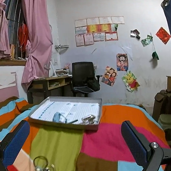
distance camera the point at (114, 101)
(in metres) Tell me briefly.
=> Close to 2.28 m.
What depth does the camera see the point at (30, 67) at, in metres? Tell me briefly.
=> Looks like 1.42 m.
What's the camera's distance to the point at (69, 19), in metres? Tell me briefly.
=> 2.32 m from the camera.
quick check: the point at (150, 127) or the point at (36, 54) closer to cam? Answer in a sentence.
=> The point at (150, 127) is nearer the lens.
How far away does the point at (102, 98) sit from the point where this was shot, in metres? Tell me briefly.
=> Roughly 2.34 m from the viewpoint.
